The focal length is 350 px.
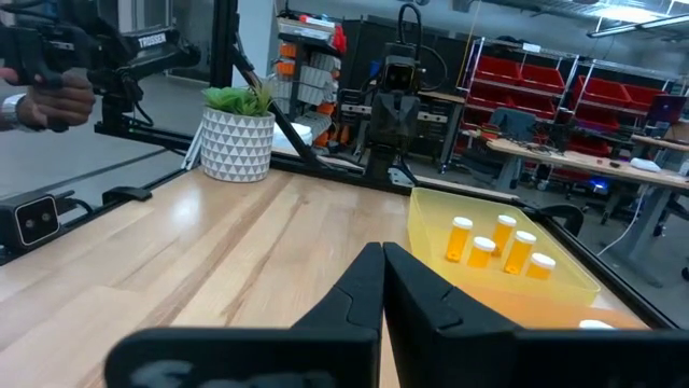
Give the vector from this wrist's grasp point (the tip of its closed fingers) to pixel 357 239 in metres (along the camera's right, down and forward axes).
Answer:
(0.008, 0.047, 0.413)

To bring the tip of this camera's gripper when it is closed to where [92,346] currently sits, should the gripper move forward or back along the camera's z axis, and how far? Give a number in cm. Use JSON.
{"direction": "forward", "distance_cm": 16.0}

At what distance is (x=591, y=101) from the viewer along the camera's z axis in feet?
12.079

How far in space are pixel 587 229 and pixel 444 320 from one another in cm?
399.2

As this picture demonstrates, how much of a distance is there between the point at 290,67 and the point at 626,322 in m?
2.854

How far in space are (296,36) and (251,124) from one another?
2438mm

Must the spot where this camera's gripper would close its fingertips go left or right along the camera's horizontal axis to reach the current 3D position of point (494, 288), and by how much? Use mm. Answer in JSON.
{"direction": "right", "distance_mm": 145}

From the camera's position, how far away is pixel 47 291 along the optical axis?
314mm

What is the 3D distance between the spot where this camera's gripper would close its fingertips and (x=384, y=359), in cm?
24.3

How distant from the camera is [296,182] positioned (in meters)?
0.710

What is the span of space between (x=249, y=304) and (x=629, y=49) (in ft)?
16.947

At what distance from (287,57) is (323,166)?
238.0 centimetres

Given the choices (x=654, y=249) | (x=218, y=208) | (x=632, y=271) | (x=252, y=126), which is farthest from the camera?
(x=654, y=249)

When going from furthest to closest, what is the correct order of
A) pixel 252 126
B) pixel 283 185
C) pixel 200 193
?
pixel 283 185, pixel 252 126, pixel 200 193

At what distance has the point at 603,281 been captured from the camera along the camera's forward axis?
0.528m

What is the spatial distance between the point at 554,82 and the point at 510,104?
495mm

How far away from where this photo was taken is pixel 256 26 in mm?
3040

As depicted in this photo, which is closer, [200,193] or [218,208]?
[218,208]

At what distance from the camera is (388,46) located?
1.950ft

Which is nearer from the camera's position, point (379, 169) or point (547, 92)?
point (379, 169)

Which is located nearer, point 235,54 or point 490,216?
point 490,216

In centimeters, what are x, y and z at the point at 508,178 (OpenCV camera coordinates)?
(144.8, -15.7, 309.0)

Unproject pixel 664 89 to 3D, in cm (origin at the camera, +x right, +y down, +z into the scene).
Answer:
(357.5, -118.8, 387.8)

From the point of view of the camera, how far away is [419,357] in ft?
0.223

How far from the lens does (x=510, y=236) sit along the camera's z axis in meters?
0.540

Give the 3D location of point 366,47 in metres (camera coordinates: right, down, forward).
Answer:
(0.198, -1.403, 3.302)

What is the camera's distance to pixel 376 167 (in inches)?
29.69
